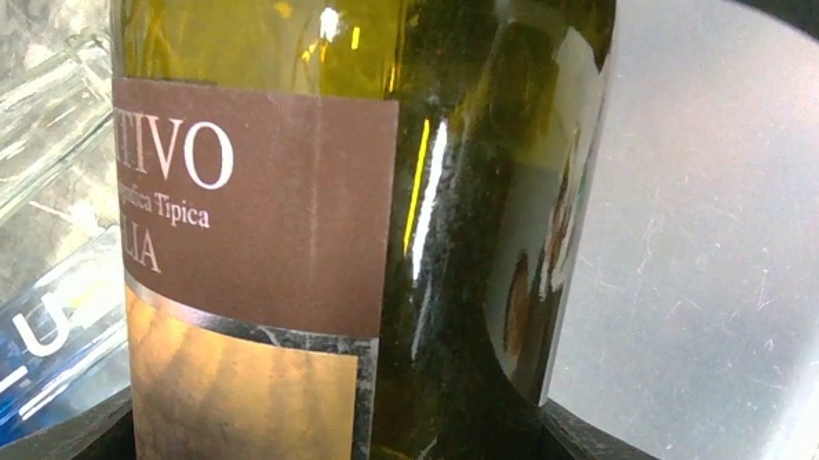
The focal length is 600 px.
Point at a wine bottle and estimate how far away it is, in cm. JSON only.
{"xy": [357, 117], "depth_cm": 6.4}
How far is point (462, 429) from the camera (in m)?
0.08
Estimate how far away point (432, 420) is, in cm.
8.0
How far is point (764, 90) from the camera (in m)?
0.48
